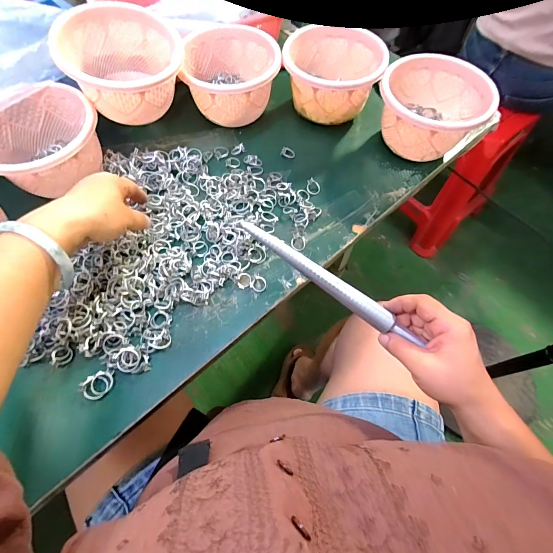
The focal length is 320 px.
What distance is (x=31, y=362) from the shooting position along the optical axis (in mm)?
346

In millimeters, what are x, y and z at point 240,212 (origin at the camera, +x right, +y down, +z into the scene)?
(-48, -86, 433)

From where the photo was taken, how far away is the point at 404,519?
173 mm

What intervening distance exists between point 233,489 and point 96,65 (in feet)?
1.79

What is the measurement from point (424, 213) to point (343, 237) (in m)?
0.88

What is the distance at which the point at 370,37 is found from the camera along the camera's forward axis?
47.1 centimetres

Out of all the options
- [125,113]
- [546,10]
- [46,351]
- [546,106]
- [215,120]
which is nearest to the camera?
[46,351]

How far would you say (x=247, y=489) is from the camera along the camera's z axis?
0.18 meters

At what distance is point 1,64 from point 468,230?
1.37m

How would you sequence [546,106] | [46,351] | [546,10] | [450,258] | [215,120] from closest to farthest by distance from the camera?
[46,351], [215,120], [546,10], [546,106], [450,258]

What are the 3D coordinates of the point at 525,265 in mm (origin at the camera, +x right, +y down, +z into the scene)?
(894, -40, 1161)

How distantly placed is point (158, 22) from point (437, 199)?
984mm

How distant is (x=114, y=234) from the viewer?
0.32 metres

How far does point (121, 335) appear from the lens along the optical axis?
35.0 centimetres

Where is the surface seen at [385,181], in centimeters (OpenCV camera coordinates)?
(15.7, -13.7, 46.6)

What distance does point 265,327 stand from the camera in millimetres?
1109

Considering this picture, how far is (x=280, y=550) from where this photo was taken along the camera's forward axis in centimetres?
13.6

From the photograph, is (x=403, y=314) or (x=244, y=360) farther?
(x=244, y=360)

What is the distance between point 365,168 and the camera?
47.8 cm

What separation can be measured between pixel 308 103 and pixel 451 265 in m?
0.98

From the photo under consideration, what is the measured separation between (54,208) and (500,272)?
1405 millimetres

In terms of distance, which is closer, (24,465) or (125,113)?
(24,465)

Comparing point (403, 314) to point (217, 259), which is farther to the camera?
point (217, 259)
